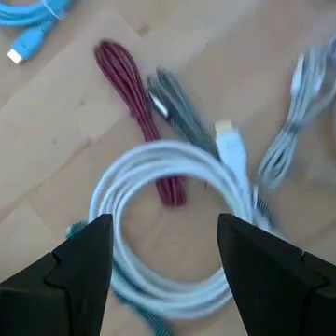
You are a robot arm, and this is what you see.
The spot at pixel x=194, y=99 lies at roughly 0.277 m from the camera.
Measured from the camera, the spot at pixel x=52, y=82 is 0.292 m away.
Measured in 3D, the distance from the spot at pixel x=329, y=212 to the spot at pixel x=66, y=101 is 0.257 m.
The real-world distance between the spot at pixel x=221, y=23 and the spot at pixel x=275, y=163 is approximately 0.132 m.
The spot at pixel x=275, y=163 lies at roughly 0.261 m from the camera.
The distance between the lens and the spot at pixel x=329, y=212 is 0.265 m.
